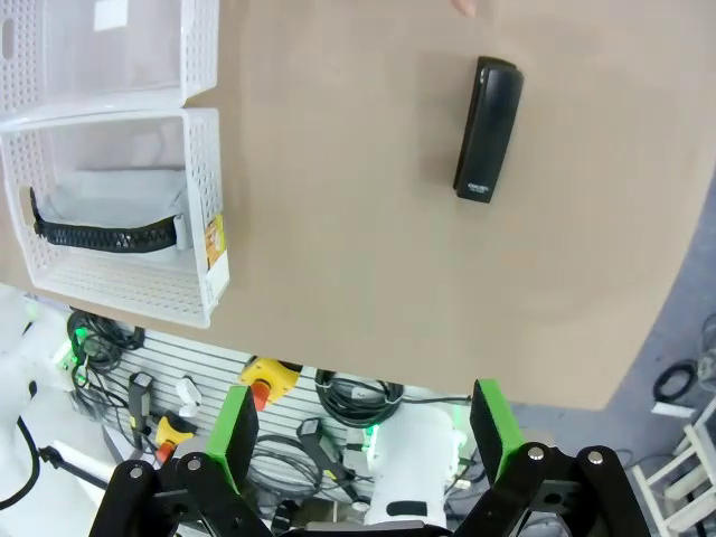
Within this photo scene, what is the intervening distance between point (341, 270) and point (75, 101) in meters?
0.35

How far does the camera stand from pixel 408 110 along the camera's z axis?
32.5 cm

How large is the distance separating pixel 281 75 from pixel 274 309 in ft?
0.82

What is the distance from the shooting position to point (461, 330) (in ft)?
1.40

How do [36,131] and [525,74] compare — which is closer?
[525,74]

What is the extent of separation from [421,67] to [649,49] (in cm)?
21.2

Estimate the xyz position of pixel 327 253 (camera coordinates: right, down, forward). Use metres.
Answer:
(-0.034, -0.022, 0.406)

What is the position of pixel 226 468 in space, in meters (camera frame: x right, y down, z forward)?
(-0.036, 0.051, 0.096)

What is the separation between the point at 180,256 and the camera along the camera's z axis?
0.43 m

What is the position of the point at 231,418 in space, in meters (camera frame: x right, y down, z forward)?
(-0.040, 0.044, 0.115)

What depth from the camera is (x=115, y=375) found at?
776 millimetres

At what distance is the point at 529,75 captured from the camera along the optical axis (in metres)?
0.29

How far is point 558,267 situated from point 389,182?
18.7 cm

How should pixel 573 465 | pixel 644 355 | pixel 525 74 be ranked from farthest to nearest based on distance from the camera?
pixel 644 355, pixel 525 74, pixel 573 465

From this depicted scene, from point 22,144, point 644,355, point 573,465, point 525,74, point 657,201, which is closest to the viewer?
point 573,465

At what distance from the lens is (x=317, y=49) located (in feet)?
1.01

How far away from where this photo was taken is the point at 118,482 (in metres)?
0.08

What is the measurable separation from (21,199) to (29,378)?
0.47m

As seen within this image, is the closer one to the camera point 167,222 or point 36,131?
point 167,222

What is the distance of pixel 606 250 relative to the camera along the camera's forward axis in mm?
352

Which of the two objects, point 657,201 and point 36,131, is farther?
point 36,131

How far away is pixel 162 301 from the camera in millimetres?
402

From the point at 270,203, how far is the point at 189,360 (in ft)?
1.54
